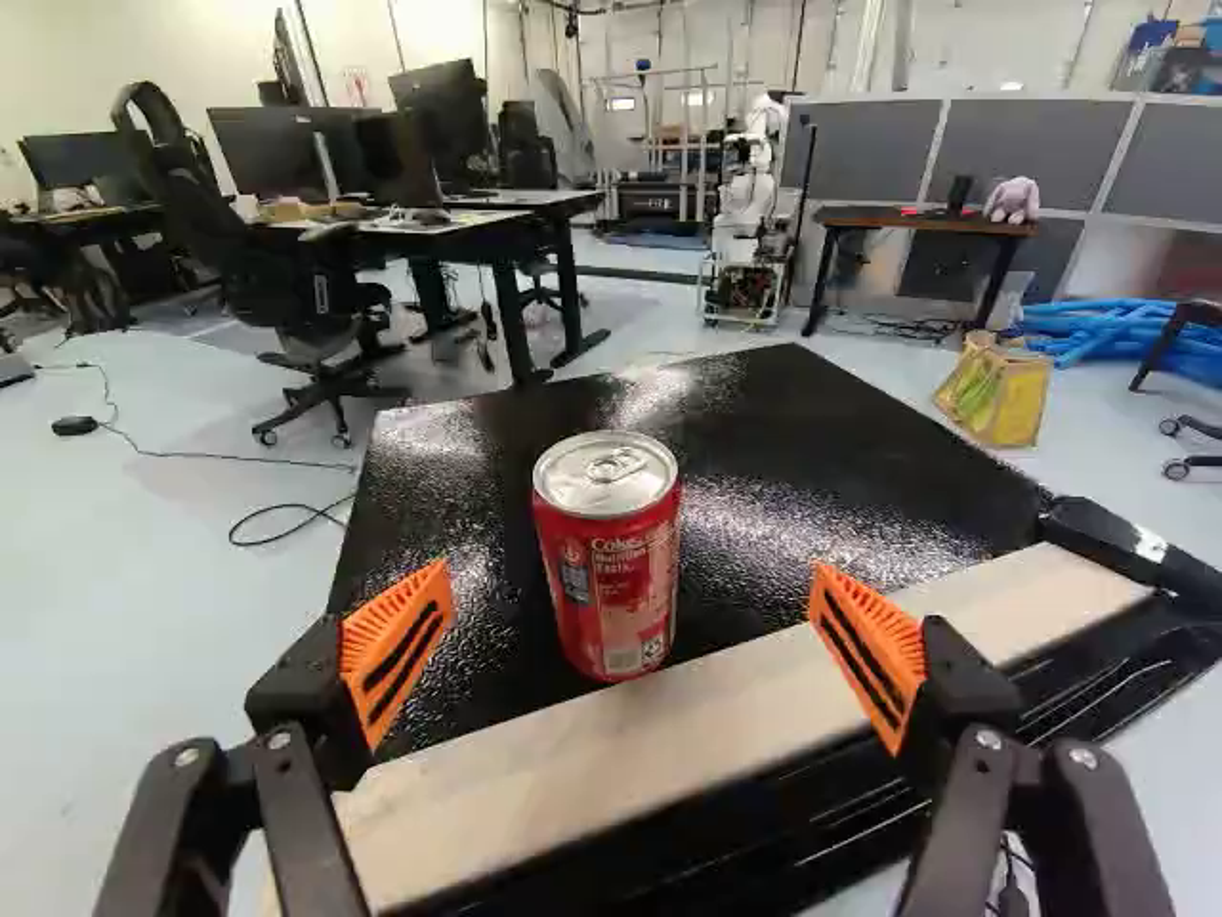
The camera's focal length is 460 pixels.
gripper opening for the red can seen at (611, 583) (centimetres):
5.2
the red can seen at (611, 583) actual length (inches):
4.5
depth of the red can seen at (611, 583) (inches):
6.6
